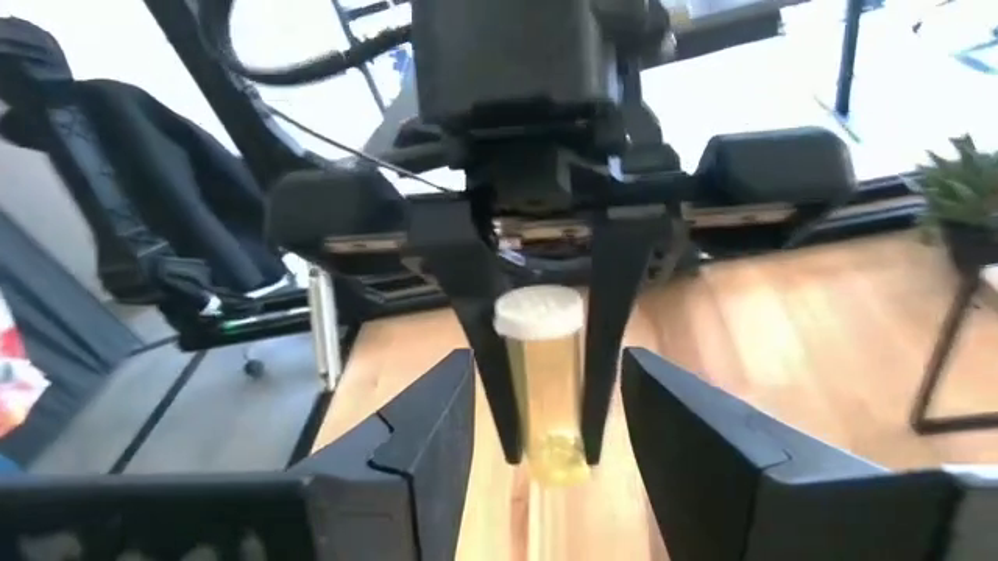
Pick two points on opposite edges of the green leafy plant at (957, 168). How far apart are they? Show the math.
Actual span ≈ 7.4 cm
Endpoints: (957, 138), (959, 223)
Span in pixels = √((959 − 957)² + (223 − 138)²) = 85 px
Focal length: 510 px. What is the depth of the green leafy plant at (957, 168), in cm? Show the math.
Depth = focal length × actual span ÷ span in pixels = 510 × 7.4 ÷ 85 = 44.4 cm
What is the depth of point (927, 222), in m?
0.470
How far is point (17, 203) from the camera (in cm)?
250.3
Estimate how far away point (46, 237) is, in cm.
260.9
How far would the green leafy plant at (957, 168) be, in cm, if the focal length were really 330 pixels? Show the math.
Depth = focal length × actual span ÷ span in pixels = 330 × 7.4 ÷ 85 = 28.7 cm
